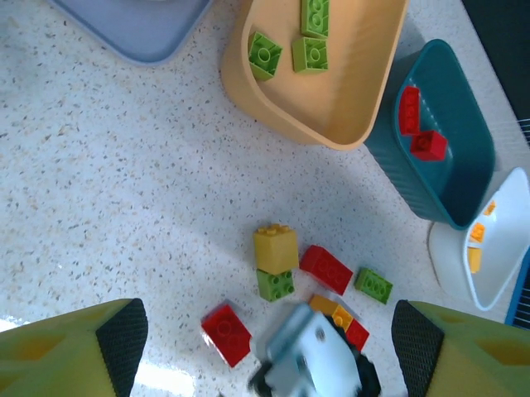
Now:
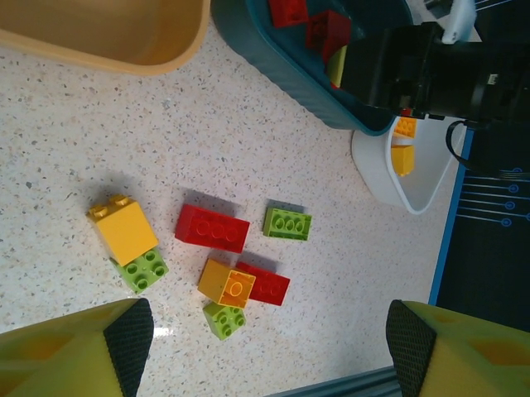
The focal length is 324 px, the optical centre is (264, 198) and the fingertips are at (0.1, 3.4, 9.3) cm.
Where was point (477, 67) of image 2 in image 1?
out of view
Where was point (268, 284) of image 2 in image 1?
[353, 331]
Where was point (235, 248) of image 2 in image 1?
[339, 290]
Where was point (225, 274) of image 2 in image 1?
[333, 306]
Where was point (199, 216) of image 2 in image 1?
[323, 256]
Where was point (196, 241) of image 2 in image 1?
[317, 275]
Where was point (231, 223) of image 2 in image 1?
[341, 269]
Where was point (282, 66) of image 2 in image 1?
[399, 161]
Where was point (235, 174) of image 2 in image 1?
[346, 233]
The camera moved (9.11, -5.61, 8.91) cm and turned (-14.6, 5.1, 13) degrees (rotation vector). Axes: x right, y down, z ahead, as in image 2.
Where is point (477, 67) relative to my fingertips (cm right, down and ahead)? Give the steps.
Same point in image 1: out of view, so can't triangulate
Depth ≈ 22.3 cm
Right of the camera ≈ 14.9 cm
Down from the camera ≈ -9.2 cm
From the fingertips = (right, down, depth) − fingertips = (14.9, -9.2, 22.3) − (0.1, 3.4, 9.3) = (14.8, -12.6, 13.0) cm
Would the fingertips close on that exact spot? no
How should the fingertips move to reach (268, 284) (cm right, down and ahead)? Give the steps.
Same point in image 1: (353, 331)
Lens distortion: small
Without the rotation = (353, 331) rotated by (14.6, -5.1, -13) degrees = (335, 223)
Parallax in x = 335 − 268 = 67 px
Pixels from centre = 335 − 264 = 71 px
Depth = (focal length × move right − pixels from centre × move ahead) ÷ parallax = (324 × 9.11 − 71 × 8.91) ÷ 67 = (2951.64 − 632.61) ÷ 67 = 2319.03 ÷ 67 = 34.6 cm
Right of the camera = (x − centre x) × depth ÷ focal length = (268 − 264) × 34.6 ÷ 324 = 0.4 cm
Down from the camera = (y − centre y) × depth ÷ focal length = (284 − 198) × 34.6 ÷ 324 = 9.2 cm
From the fingertips = (right, down, depth) − fingertips = (0.4, 9.2, 34.6) − (0.1, 3.4, 9.3) = (0.3, 5.8, 25.3) cm
Would the fingertips close on that exact spot? no
